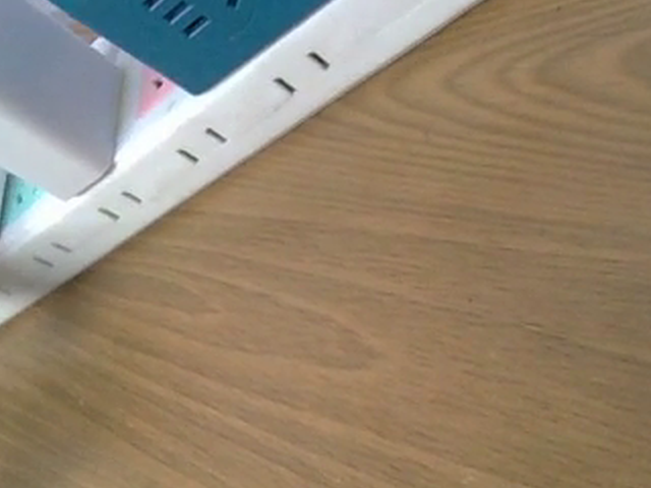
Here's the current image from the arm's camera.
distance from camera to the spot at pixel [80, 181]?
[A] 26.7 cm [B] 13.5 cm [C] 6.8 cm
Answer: A
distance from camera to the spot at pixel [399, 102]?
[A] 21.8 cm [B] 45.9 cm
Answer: A
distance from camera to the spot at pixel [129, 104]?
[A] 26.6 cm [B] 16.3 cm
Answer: A
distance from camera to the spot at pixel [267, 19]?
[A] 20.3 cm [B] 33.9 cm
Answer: A
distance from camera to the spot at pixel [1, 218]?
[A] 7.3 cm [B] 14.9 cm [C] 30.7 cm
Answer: C
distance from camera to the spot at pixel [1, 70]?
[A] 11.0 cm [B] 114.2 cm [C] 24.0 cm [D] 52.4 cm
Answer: C
